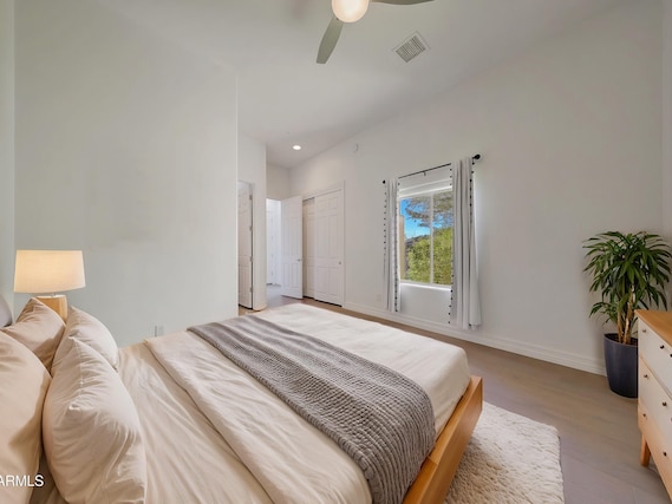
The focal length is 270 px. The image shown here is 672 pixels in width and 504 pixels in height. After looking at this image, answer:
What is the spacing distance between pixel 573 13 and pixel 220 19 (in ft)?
9.87

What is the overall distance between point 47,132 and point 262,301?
329 centimetres

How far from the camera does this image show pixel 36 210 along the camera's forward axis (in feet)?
6.47

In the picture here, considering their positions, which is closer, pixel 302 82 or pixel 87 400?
pixel 87 400

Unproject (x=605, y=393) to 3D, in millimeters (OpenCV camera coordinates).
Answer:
(2022, 1064, 1997)

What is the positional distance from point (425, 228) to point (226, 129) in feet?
9.08

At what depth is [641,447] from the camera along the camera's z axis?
1383mm

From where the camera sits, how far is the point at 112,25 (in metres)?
2.29

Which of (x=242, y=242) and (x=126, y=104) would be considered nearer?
(x=126, y=104)

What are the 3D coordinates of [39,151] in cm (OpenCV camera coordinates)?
(-220, -74, 198)

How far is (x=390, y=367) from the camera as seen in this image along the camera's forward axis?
4.19ft

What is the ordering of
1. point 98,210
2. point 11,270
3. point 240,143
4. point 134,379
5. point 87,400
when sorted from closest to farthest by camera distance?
point 87,400, point 134,379, point 11,270, point 98,210, point 240,143

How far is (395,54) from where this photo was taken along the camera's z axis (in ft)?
8.70

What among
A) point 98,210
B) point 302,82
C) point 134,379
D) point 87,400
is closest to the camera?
point 87,400

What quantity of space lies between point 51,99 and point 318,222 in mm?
3829

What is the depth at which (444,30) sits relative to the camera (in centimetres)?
236

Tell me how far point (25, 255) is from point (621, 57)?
179 inches

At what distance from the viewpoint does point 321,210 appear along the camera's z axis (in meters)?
5.24

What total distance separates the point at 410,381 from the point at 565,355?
7.43ft

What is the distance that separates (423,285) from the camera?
369cm

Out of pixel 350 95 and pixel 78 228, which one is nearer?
pixel 78 228

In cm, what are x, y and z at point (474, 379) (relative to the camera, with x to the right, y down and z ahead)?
(81, 75, 156)

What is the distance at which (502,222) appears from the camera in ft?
9.35
